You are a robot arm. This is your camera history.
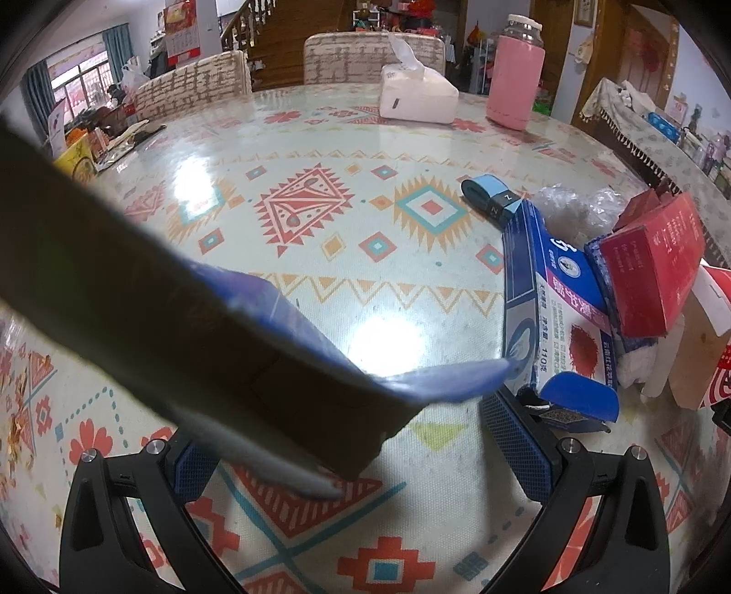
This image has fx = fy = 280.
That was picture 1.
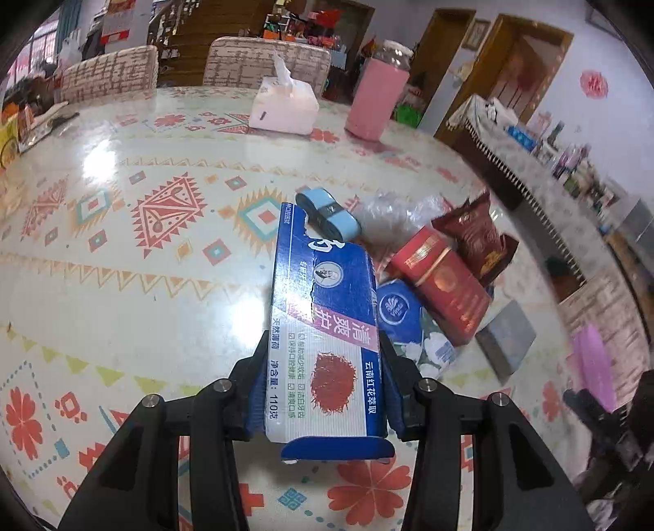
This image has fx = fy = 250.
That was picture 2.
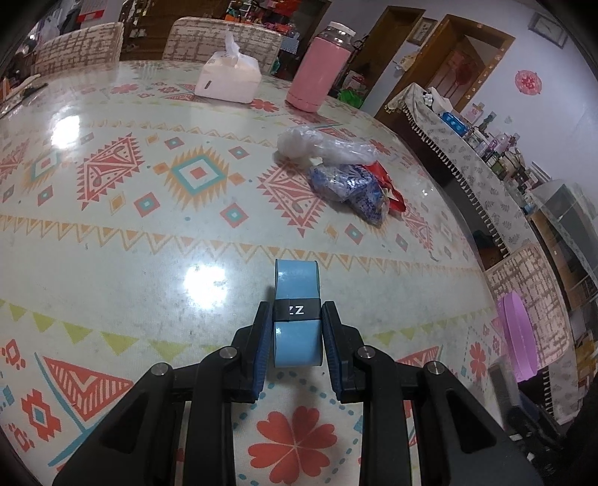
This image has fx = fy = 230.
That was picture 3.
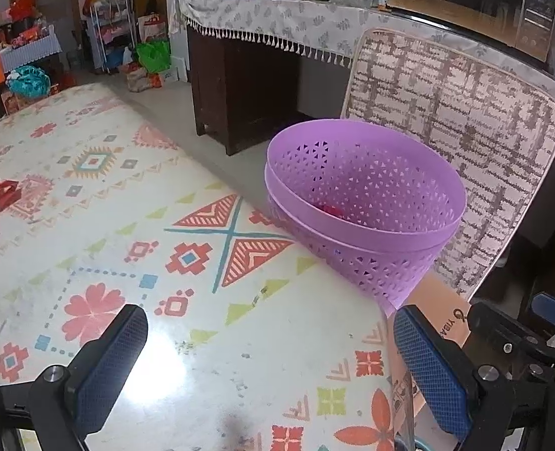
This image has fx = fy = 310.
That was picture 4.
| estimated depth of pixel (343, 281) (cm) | 21.7 |
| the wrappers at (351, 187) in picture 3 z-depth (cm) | 22.2 |
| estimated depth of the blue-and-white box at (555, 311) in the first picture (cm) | 9.9 |
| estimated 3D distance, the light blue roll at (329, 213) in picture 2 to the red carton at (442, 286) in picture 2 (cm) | 11.1 |
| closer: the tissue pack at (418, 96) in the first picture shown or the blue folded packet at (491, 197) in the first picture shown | blue folded packet |
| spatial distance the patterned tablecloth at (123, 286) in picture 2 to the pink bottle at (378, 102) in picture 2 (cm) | 41.4 |
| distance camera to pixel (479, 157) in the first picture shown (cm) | 24.1 |
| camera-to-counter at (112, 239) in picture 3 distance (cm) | 12.0 |
